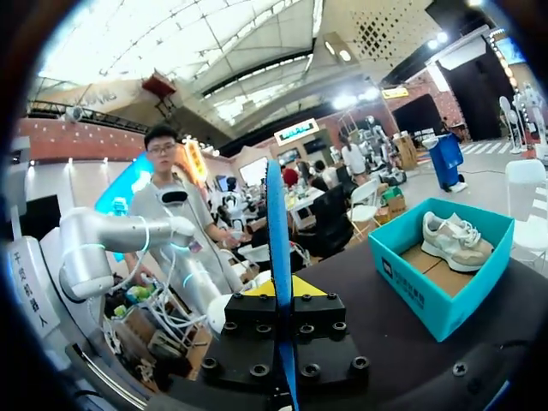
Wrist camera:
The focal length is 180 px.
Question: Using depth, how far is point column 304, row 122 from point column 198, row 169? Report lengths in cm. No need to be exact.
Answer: Just about 427 centimetres.

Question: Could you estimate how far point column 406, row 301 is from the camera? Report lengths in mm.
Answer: The depth is 338 millimetres.

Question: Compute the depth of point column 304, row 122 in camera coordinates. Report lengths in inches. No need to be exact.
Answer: Maybe 249 inches.

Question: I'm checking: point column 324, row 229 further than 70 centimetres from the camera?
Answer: yes

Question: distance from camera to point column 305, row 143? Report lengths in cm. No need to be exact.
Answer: Maybe 658 centimetres.

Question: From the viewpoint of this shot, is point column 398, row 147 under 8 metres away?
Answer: yes

